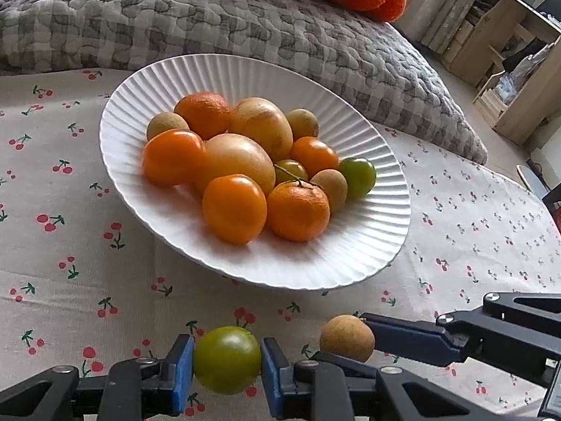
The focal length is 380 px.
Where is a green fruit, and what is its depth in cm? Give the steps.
Location: (228, 366)
Endpoints: (227, 325), (227, 394)
Apparent span = 394 - 325 = 69 px
Real span ~ 2.7 cm
Distance = focal length * real span / apparent span = 380 * 2.7 / 69 = 14.9 cm
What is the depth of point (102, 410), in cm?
7.4
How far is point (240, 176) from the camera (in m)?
0.189
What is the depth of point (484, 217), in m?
0.352
